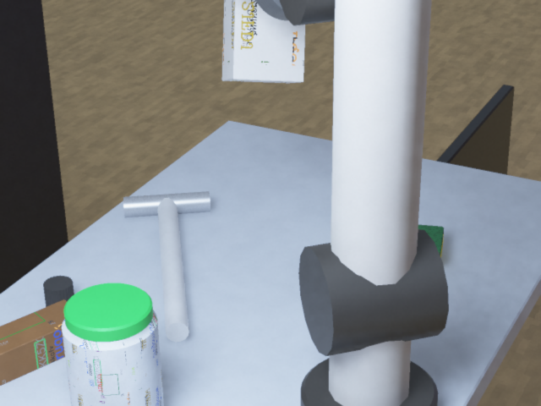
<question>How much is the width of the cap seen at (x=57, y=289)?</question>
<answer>About 3 centimeters.</answer>
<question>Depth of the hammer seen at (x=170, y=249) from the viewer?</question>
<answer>About 140 centimeters.</answer>
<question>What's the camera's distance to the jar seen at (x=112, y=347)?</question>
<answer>About 106 centimeters.</answer>
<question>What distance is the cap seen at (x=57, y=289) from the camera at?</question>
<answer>About 131 centimeters.</answer>
